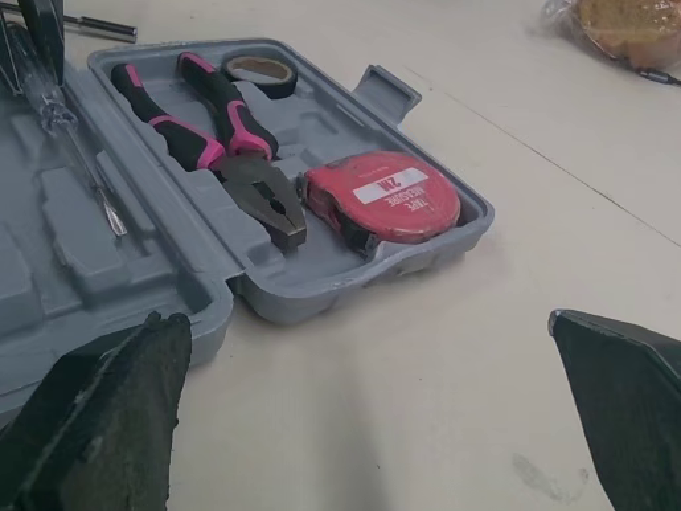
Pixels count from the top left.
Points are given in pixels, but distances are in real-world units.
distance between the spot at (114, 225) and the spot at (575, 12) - 0.53 metres
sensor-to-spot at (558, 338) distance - 0.10 metres
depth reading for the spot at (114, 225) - 0.19 metres
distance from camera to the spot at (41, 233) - 0.18 metres
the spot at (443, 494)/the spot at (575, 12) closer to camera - The spot at (443, 494)
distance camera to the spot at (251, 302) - 0.18 metres
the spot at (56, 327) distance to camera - 0.16 metres
